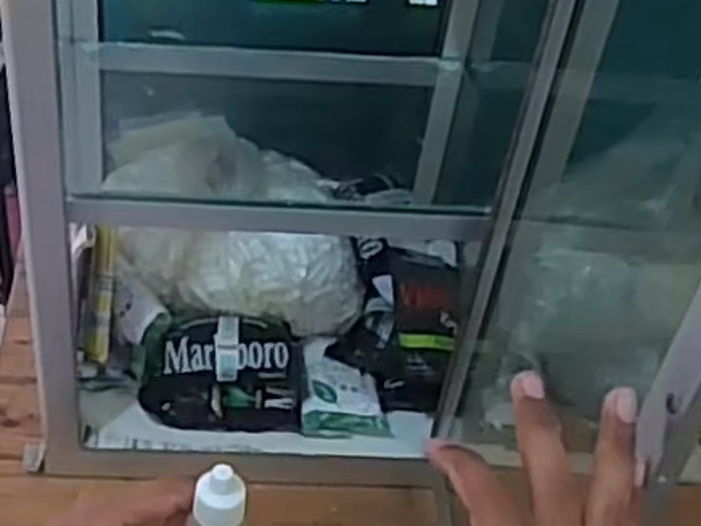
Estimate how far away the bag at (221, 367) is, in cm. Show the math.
Edge pixels: (138, 374), (303, 374)
Real size ~ 13.8 cm
Size in pixels = 303 - 138 = 165 px
Focal length ~ 1000 px
Depth = focal length * real size / size in pixels = 1000 * 13.8 / 165 = 83.6 cm
